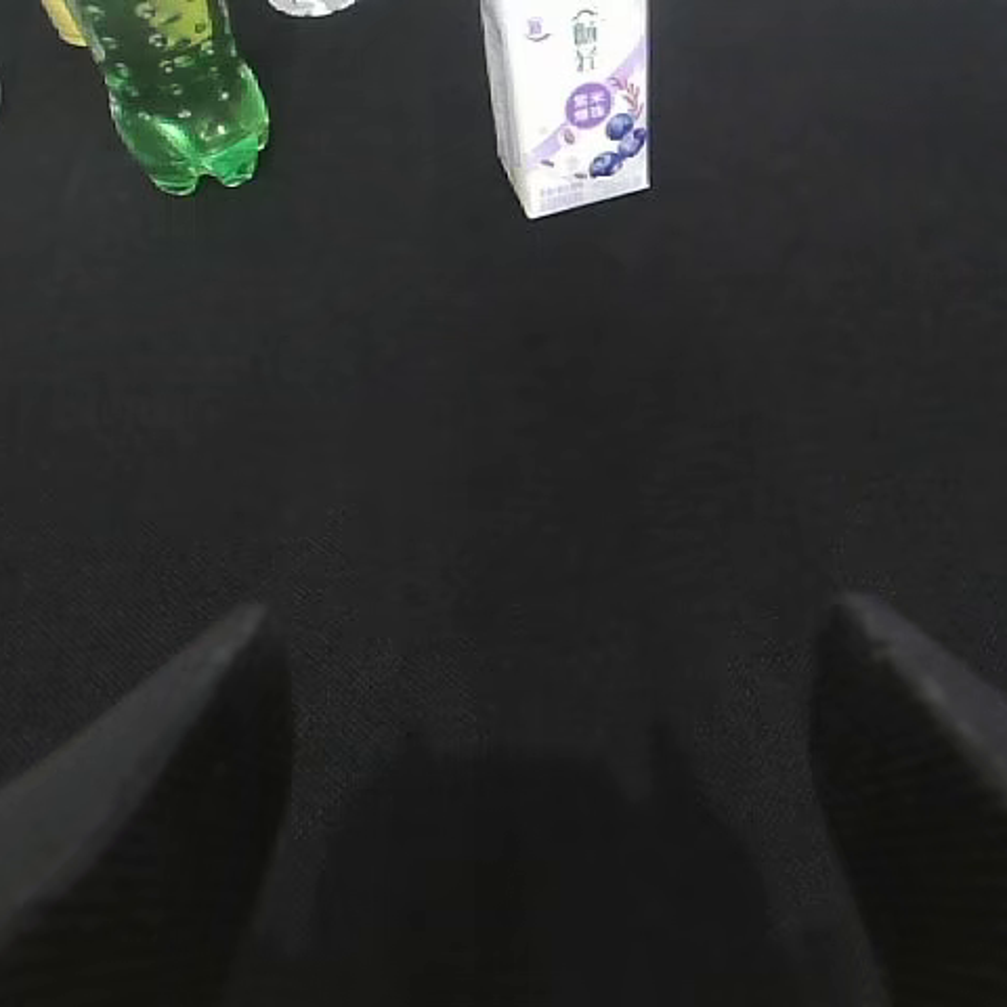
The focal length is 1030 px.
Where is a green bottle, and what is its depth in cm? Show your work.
Position in the image: (185, 95)
Opposite edges: (111, 109), (243, 59)
Size in pixels = √((243 − 111)² + (109 − 59)²) = 141 px
Actual size ≈ 5.5 cm
Depth = focal length × actual size / size in pixels = 1030 × 5.5 / 141 = 40.2 cm
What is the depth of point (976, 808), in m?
0.08
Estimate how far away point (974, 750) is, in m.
0.08
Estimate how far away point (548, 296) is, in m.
0.38
